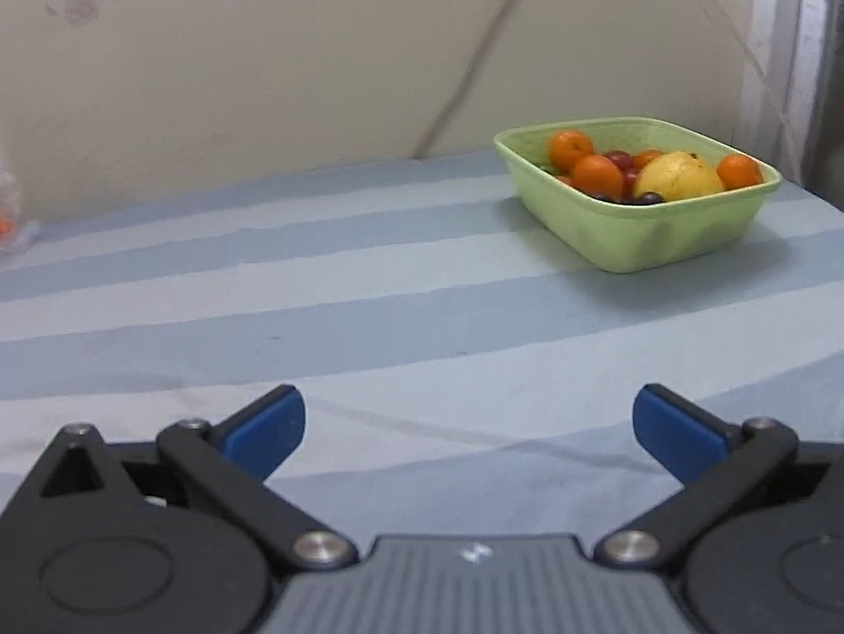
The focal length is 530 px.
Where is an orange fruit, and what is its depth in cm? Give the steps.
Location: (570, 147)
Edges: (551, 162), (585, 134)
Size in the image = √((585 − 551)² + (162 − 134)²) = 44 px
Physical size ≈ 3.6 cm
Depth = focal length × physical size / size in the image = 530 × 3.6 / 44 = 43.4 cm
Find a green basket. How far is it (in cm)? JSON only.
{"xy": [621, 239], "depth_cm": 30.3}
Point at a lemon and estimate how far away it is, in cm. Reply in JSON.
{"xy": [675, 175], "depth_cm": 32.5}
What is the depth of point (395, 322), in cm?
29.2
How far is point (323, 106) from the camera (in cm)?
48.7
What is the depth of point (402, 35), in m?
0.470
